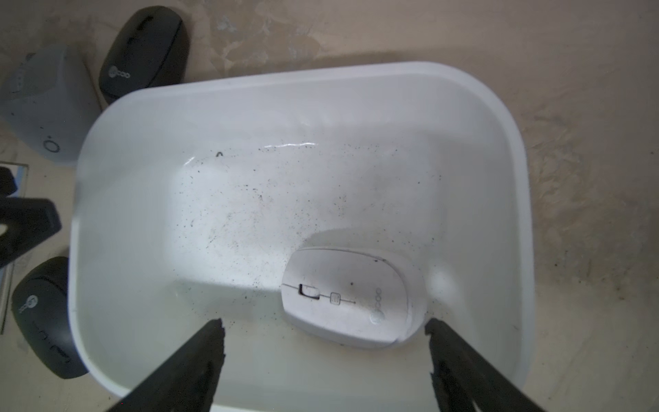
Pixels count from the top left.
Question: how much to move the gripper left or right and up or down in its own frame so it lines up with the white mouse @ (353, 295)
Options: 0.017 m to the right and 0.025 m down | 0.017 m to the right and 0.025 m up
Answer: 0.017 m to the right and 0.025 m down

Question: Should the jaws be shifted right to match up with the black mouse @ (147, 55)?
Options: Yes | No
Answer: No

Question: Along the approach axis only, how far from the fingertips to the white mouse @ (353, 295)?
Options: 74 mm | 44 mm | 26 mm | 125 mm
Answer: 44 mm

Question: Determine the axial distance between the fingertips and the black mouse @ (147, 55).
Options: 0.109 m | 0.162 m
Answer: 0.162 m

